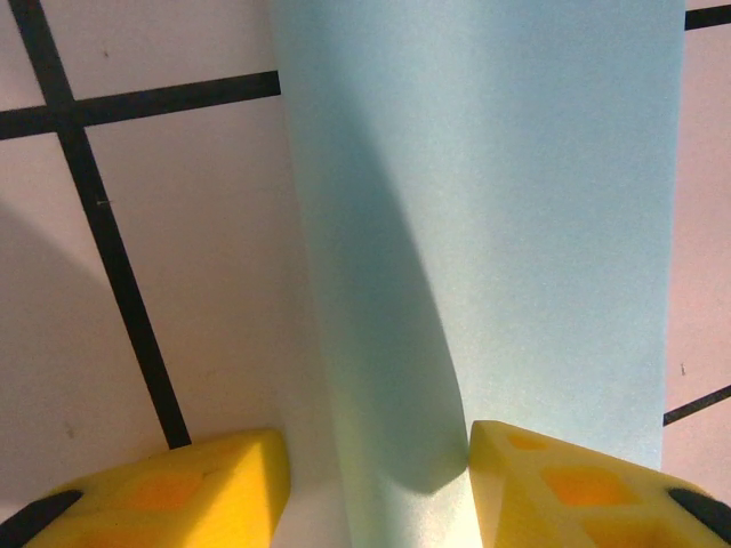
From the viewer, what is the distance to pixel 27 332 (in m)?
0.073

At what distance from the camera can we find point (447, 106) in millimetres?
87

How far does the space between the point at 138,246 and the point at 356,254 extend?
3.8cm

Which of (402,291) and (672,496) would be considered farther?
(402,291)

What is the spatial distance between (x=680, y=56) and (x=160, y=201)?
0.115m

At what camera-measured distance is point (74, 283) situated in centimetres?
7.4

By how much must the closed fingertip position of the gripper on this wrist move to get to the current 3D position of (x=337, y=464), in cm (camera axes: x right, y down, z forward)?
(-0.7, 0.6, 0.2)

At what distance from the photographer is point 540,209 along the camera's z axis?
9.8 cm

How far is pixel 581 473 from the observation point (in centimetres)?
7.1

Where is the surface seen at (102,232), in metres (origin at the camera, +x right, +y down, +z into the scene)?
(-0.043, -0.007, 0.073)

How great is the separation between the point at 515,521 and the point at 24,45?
0.334ft

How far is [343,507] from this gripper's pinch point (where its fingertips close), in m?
0.018

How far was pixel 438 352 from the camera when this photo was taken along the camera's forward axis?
0.097 m

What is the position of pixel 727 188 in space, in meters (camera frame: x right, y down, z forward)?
(0.093, -0.022, 0.114)

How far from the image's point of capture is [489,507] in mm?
82

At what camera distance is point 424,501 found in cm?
10.3

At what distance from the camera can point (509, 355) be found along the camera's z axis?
0.103 metres

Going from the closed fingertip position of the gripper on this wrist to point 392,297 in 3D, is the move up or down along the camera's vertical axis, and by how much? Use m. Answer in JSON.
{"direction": "up", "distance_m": 0.030}

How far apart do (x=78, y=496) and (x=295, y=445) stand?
39 mm

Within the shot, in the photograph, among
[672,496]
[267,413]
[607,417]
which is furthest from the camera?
[607,417]

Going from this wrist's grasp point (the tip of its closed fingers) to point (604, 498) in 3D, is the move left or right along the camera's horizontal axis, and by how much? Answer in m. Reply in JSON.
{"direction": "right", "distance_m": 0.035}

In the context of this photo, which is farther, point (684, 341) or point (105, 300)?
point (684, 341)

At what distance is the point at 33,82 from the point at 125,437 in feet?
0.197

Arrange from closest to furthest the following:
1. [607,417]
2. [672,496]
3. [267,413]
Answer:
[672,496]
[267,413]
[607,417]

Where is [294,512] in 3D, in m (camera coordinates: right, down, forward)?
(-0.015, 0.050, 0.095)

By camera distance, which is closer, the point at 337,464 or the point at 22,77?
the point at 22,77

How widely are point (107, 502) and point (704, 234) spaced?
0.140 meters
